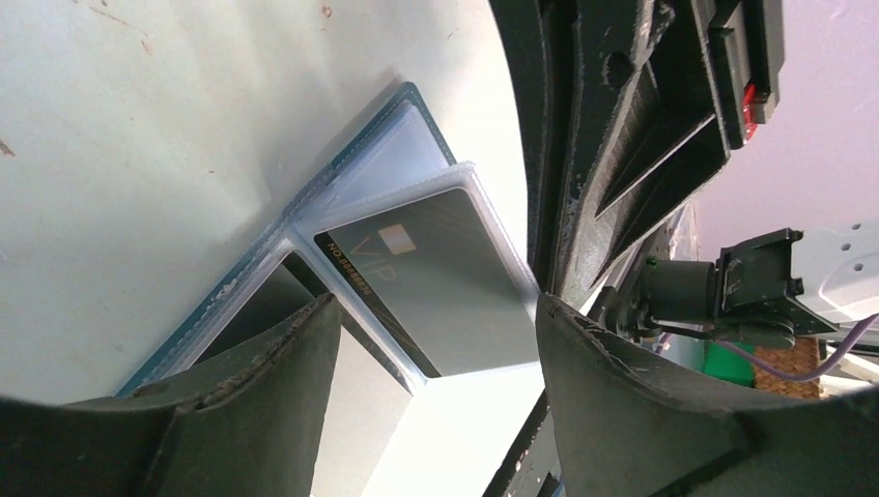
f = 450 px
1. How far is the dark grey credit card at pixel (416, 259) from my fingertips? A rough figure will do.
17 millimeters
